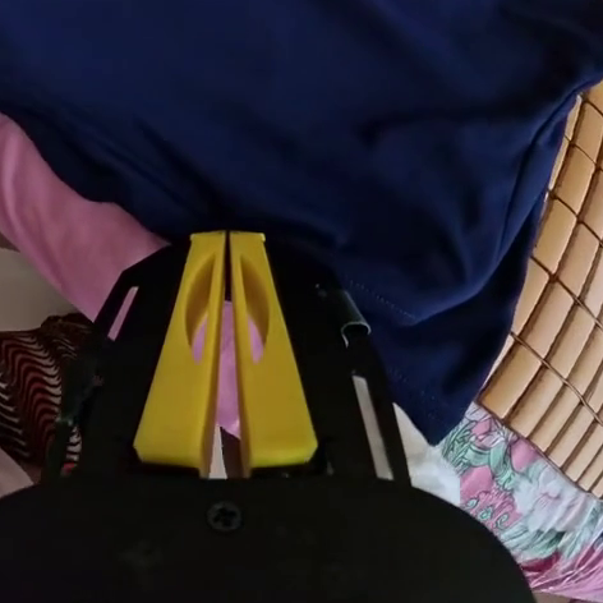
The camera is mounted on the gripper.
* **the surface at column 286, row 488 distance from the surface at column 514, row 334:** 7.5 inches.
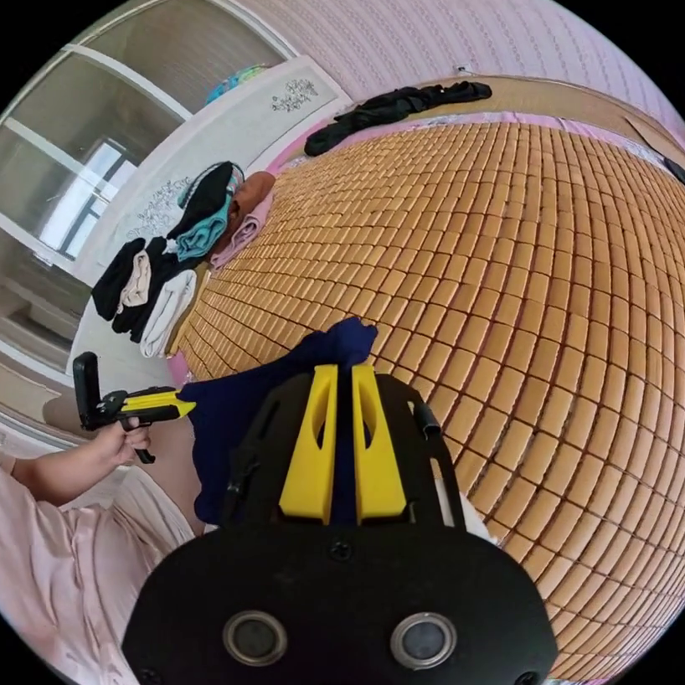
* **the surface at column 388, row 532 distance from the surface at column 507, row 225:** 14.2 inches.
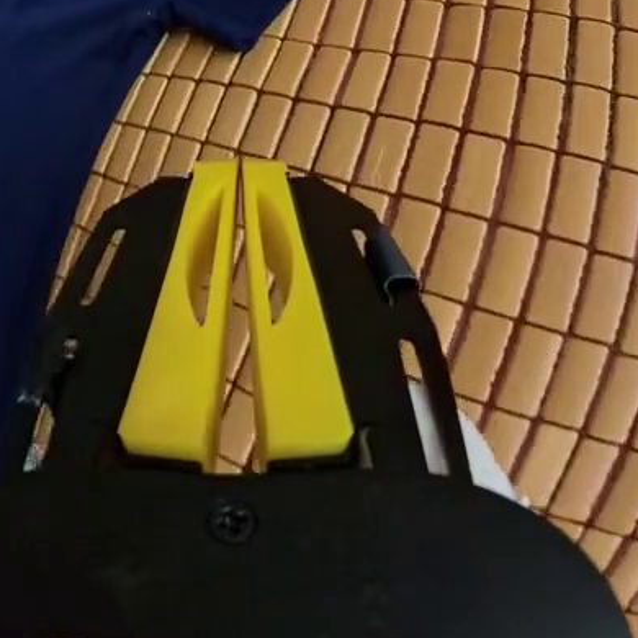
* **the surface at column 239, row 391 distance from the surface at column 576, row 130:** 9.1 inches.
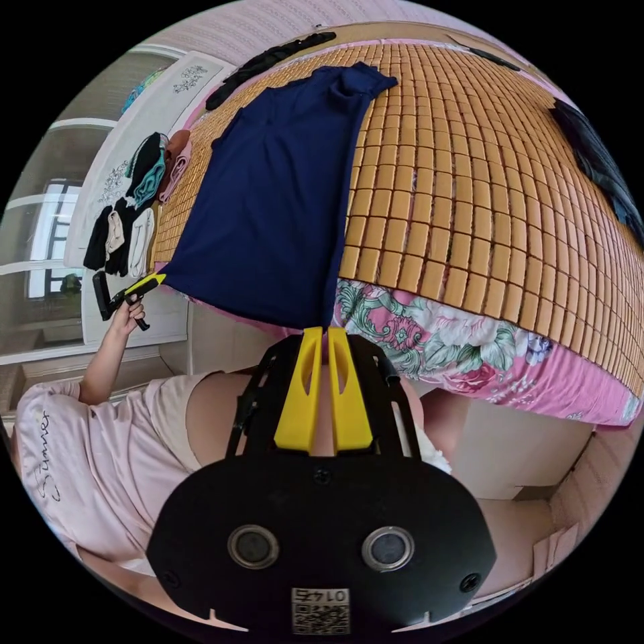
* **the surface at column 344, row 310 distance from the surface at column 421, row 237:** 5.2 inches.
